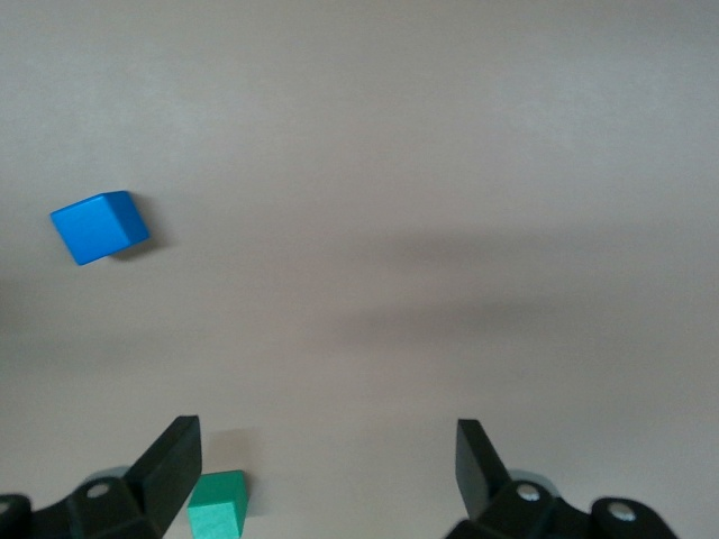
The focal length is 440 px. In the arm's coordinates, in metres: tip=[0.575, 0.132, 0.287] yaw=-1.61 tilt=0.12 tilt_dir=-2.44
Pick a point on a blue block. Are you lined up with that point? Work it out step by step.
Blue block: at (99, 225)
Going straight down, the gripper lands at: (325, 271)
Offset right in the picture ≈ -0.189 m
Offset up in the picture ≈ 0.058 m
Picture right, in the arm's axes = (cos(yaw), sin(yaw)) = (cos(-1.61), sin(-1.61)) = (-0.039, -0.999)
Picture up, in the arm's axes = (-sin(yaw), cos(yaw)) = (0.999, -0.039)
Move = offset right × picture right + offset up × picture up = -0.189 × (-0.039, -0.999) + 0.058 × (0.999, -0.039) = (0.065, 0.187) m
Target = tip + move = (0.575, 0.132) + (0.065, 0.187) = (0.640, 0.319) m
Distance to move = √(0.065² + 0.187²) = 0.198 m
Lined up (within 0.02 m)? 0.198 ≥ 0.02, so no
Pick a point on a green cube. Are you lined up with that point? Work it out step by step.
Green cube: at (217, 505)
Going straight down, the gripper lands at: (325, 271)
Offset right in the picture ≈ -0.119 m
Offset up in the picture ≈ -0.238 m
Picture right, in the arm's axes = (cos(yaw), sin(yaw)) = (cos(-1.61), sin(-1.61)) = (-0.039, -0.999)
Picture up, in the arm's axes = (-sin(yaw), cos(yaw)) = (0.999, -0.039)
Move = offset right × picture right + offset up × picture up = -0.119 × (-0.039, -0.999) + (-0.238) × (0.999, -0.039) = (-0.233, 0.128) m
Target = tip + move = (0.575, 0.132) + (-0.233, 0.128) = (0.342, 0.260) m
Distance to move = √((-0.233)² + 0.128²) = 0.266 m
Lined up (within 0.02 m)? 0.266 ≥ 0.02, so no
